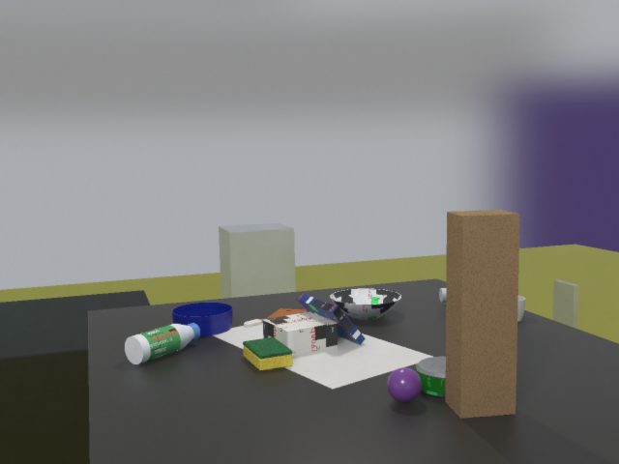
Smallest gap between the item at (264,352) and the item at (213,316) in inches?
5.6
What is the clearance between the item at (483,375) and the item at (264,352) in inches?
10.3
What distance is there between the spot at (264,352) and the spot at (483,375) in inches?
13.9
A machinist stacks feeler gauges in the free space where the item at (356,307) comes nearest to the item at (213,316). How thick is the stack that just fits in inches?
7.9
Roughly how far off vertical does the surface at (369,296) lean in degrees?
42
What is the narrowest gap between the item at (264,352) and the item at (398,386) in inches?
7.6
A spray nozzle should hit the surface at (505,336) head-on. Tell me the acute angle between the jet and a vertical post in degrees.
90
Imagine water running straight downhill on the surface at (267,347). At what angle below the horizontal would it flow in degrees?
0
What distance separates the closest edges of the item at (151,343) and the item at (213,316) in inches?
1.3
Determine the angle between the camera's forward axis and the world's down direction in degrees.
83
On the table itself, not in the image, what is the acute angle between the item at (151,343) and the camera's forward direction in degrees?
37
